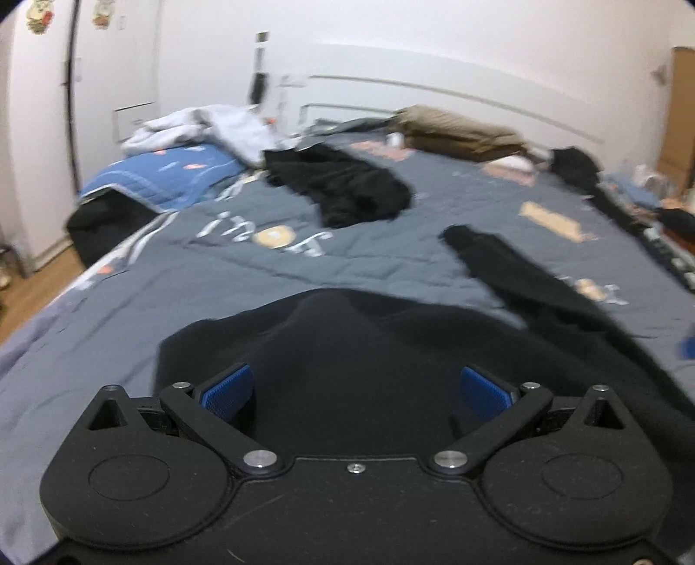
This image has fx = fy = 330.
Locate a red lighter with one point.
no red lighter in this image
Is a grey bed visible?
yes
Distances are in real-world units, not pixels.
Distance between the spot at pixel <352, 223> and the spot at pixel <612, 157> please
1.915 m
